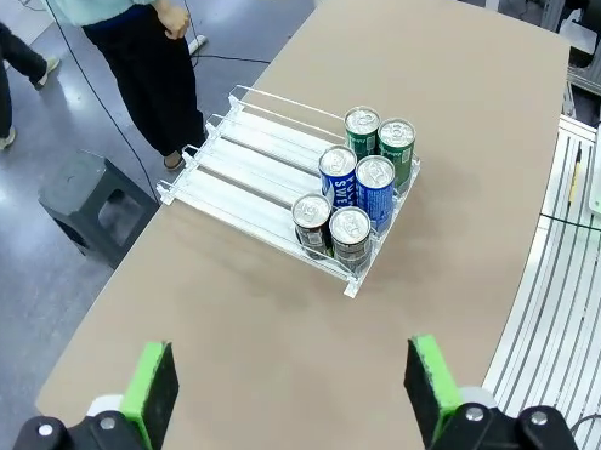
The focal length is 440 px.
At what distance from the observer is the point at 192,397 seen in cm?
59.1

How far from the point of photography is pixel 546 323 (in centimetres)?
69.4

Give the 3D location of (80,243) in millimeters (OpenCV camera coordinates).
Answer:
(-924, 82, 1681)

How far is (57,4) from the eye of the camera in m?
0.958

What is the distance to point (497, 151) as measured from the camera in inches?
28.04

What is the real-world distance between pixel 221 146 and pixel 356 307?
0.385m

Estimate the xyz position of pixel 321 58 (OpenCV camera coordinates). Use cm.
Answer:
(4.4, -34.6, 86.4)

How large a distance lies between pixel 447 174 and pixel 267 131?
1.081 ft

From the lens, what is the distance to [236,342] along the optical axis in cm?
62.3

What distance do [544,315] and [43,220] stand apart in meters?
2.077

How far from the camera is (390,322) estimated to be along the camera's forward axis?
0.609 meters

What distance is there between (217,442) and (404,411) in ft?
0.864

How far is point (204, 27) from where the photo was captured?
2395 mm

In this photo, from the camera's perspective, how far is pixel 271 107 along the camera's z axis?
0.816 m

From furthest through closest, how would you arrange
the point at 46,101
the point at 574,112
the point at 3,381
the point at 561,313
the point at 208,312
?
the point at 46,101 > the point at 574,112 > the point at 3,381 > the point at 561,313 > the point at 208,312

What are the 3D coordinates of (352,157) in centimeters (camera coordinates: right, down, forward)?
(7.0, -9.0, 57.4)

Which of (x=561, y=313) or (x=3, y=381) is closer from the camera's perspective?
(x=561, y=313)

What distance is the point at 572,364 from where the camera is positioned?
65.1cm

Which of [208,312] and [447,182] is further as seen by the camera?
[447,182]

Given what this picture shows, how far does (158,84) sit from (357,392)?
1.136m

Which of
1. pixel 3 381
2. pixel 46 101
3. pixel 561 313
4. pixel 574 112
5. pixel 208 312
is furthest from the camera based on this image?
pixel 46 101

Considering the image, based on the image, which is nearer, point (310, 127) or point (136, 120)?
point (310, 127)

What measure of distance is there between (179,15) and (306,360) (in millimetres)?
1019
